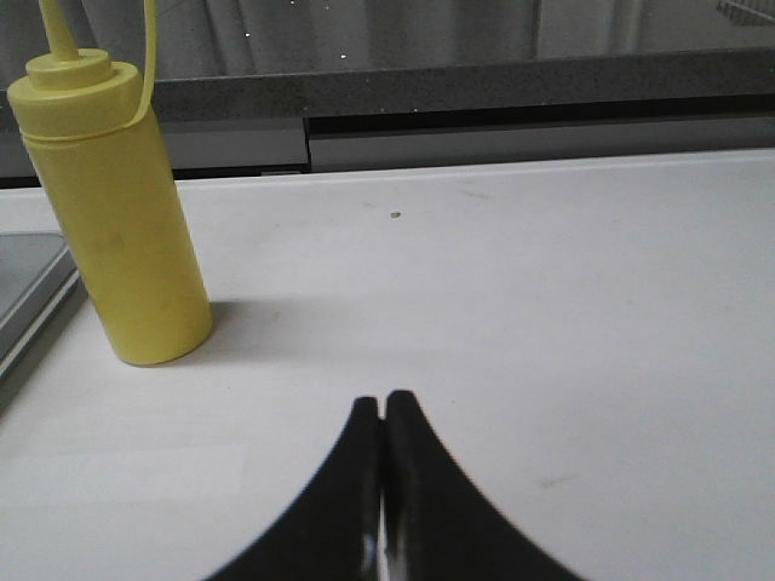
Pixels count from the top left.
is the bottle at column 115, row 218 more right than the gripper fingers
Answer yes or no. No.
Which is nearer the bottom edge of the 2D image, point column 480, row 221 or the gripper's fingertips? The gripper's fingertips.
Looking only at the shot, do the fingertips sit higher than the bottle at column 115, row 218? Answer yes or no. No.
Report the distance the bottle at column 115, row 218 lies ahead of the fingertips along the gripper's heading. 18.9 centimeters.
